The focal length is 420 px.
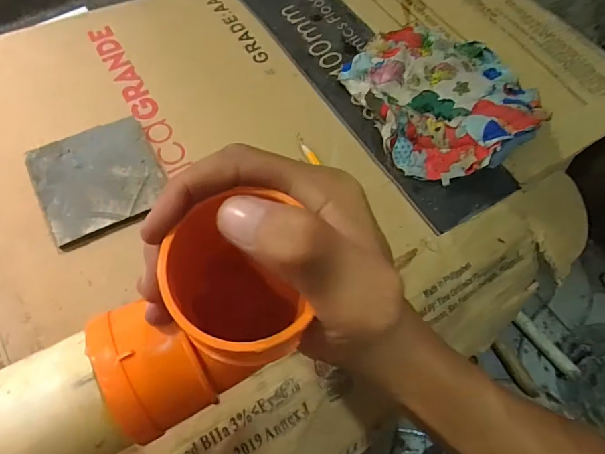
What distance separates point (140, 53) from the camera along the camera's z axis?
1.399 feet

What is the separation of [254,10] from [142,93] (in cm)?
16.3

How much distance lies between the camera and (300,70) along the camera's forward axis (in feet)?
1.418

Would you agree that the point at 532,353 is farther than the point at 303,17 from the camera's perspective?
Yes

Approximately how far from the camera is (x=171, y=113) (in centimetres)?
40.3

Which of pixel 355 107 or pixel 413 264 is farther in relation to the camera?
pixel 355 107

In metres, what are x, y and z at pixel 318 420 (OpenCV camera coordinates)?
(0.011, 0.141, 0.311)

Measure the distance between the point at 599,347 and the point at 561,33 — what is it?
1.651ft

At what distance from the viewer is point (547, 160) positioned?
15.42 inches

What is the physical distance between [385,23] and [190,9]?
0.705ft

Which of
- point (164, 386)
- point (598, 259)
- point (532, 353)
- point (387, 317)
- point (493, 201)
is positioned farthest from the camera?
point (598, 259)

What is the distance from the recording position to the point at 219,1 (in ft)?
1.552

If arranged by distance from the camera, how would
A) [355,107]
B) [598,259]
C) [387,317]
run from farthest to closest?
[598,259]
[355,107]
[387,317]

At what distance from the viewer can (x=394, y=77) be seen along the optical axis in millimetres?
397

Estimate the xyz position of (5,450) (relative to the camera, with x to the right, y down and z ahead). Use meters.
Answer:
(-0.117, 0.087, 0.157)

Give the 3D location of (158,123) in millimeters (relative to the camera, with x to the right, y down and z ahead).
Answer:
(-138, -99, 393)

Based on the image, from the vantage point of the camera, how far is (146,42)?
434 millimetres

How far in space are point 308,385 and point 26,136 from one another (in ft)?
1.069

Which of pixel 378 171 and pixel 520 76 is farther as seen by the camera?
pixel 520 76

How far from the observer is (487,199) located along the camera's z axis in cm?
38.3

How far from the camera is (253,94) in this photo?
1.377 ft

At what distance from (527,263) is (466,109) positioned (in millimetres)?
152

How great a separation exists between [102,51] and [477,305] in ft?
1.433
